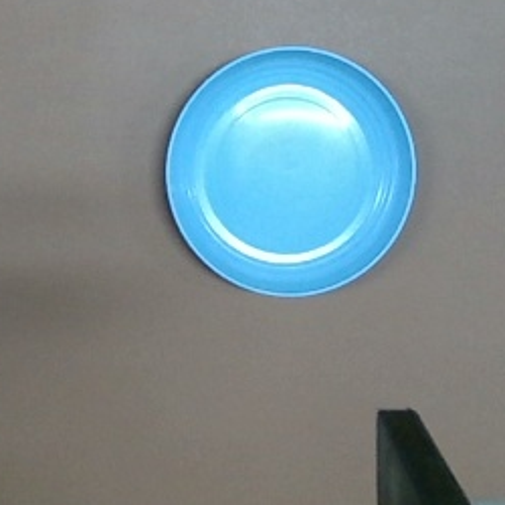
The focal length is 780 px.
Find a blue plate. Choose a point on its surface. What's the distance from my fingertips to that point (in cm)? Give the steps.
Where the fingertips would meet: pixel (148, 423), depth ~ 16.4 cm
Blue plate: pixel (291, 154), depth ~ 63.1 cm
Ahead = object depth - fingertip depth = 63.1 - 16.4 = 46.7 cm
Right of the fingertips ~ 8.5 cm
Down from the fingertips ~ -4.7 cm
Total distance = sqrt(ahead**2 + right**2 + down**2) = sqrt(46.7**2 + 8.5**2 + (-4.7)**2) = 47.7 cm
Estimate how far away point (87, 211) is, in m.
0.634
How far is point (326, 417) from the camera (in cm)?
65.1
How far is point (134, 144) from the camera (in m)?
0.632
